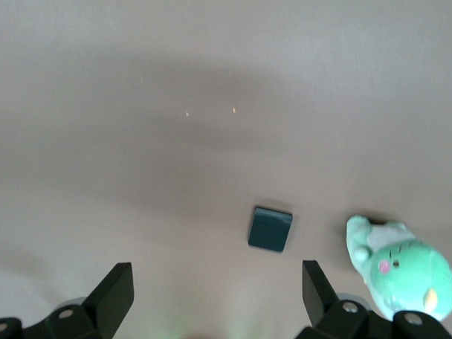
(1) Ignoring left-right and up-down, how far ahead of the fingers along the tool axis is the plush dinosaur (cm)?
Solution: 19.1cm
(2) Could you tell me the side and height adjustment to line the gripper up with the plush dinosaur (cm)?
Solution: right by 23.4cm / down by 11.1cm
